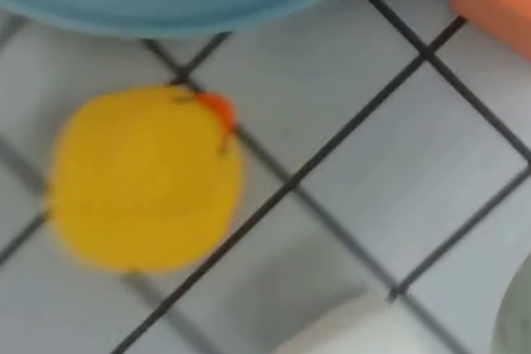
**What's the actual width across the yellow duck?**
1.9 inches

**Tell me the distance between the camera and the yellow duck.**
9.4 inches

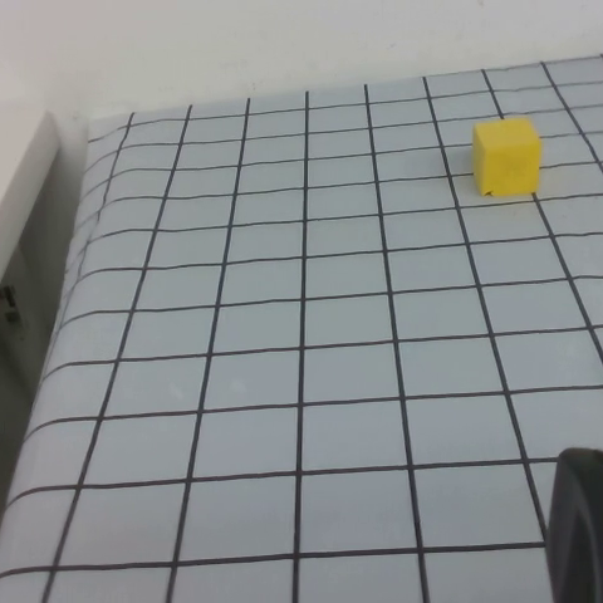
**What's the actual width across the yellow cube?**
1.7 inches

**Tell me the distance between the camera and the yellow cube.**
19.0 inches

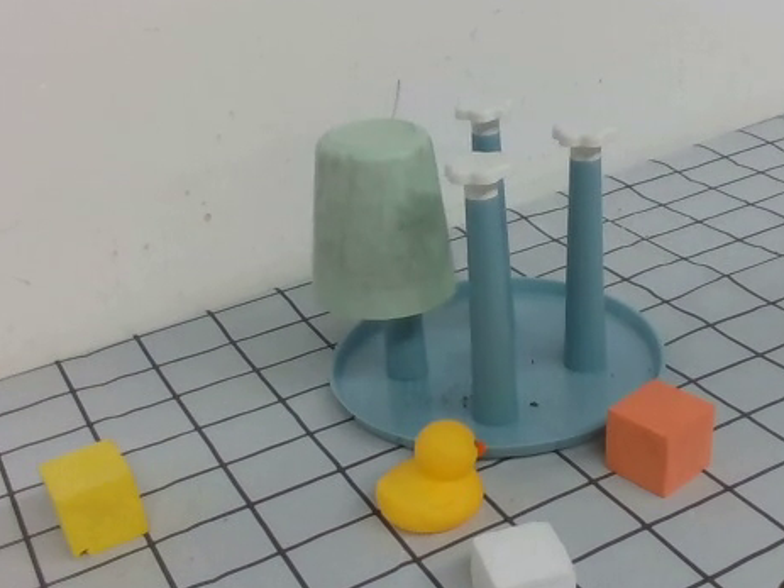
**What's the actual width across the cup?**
2.8 inches

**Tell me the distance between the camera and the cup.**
20.9 inches

